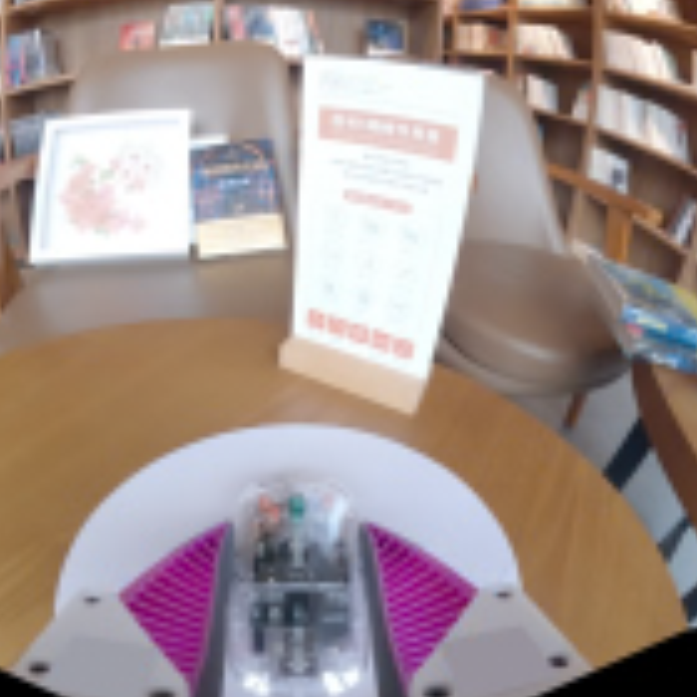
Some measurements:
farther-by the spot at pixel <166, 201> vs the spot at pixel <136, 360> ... 37.9 centimeters.
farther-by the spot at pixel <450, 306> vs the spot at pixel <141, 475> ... 43.8 centimeters.
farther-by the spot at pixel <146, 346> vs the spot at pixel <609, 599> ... 14.2 centimeters.
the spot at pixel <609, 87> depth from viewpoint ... 170.8 centimeters.
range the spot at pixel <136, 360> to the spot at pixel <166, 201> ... 49.0 centimeters.
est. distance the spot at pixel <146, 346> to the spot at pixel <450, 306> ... 46.7 centimeters.
